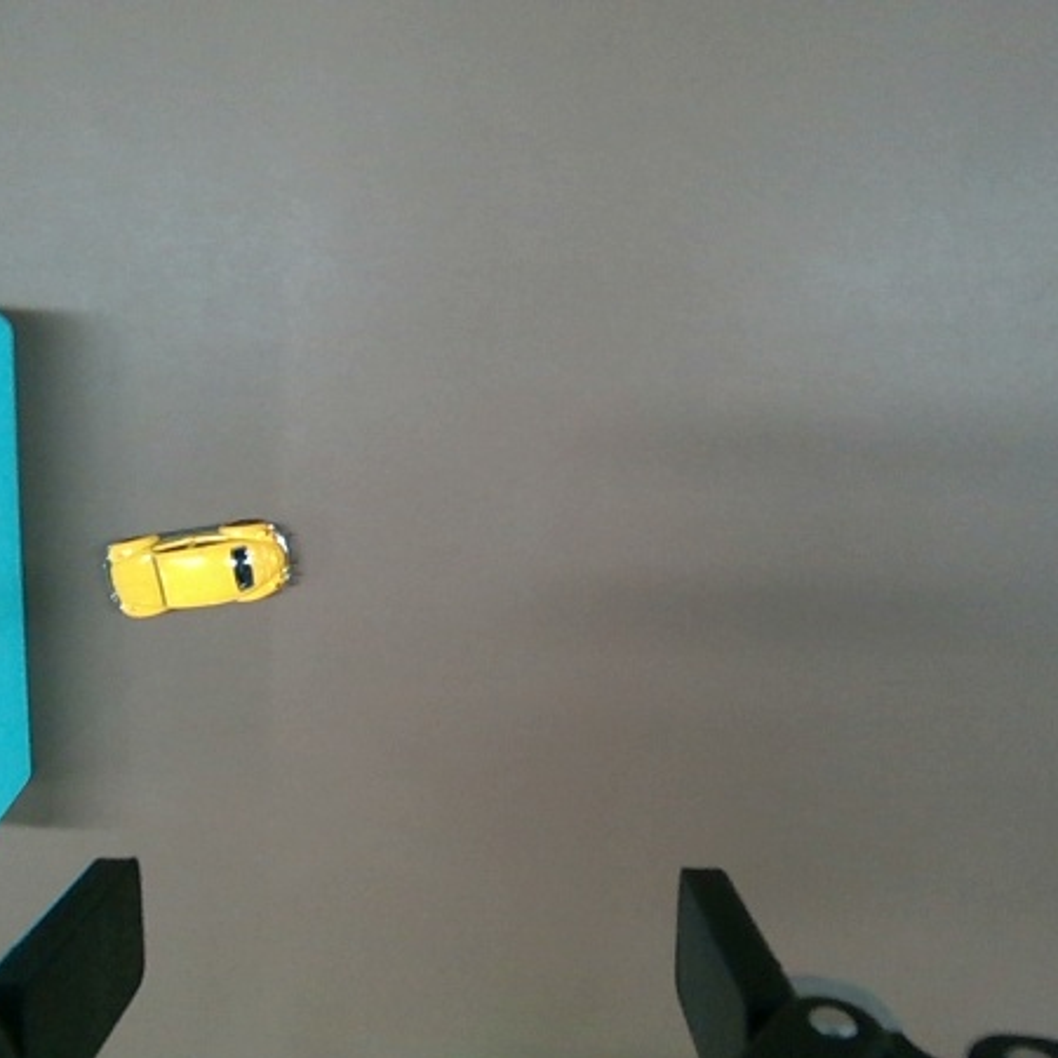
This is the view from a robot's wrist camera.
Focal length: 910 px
Input: Before the grasp: does the yellow beetle car @ (x=238, y=563) fit within a 8 centimetres grip aperture?
Output: Yes.
Input: How far does the yellow beetle car @ (x=238, y=563) extend at its longest? No need to be exact. Spell it out.
Output: Eleven centimetres.
Input: Find the depth of the yellow beetle car @ (x=238, y=563). No need to be exact. Spell it out.
Output: Fifty-four centimetres.
